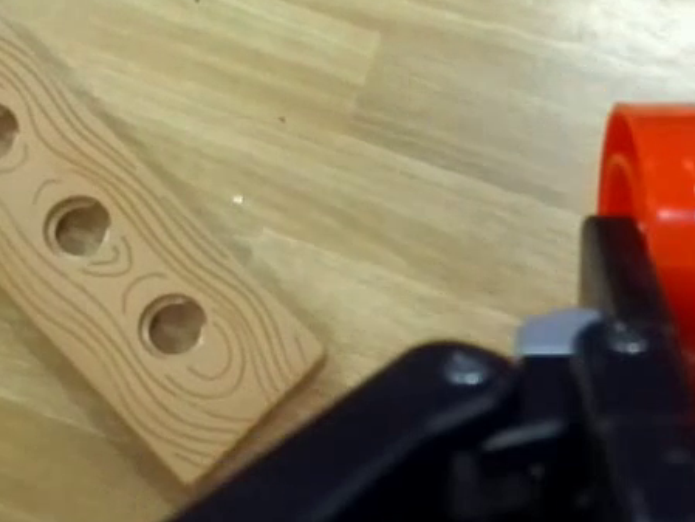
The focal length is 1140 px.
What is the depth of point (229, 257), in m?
0.24
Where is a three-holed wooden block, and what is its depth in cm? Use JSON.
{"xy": [126, 274], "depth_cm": 23.4}
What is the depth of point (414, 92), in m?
0.26
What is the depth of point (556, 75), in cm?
26.7
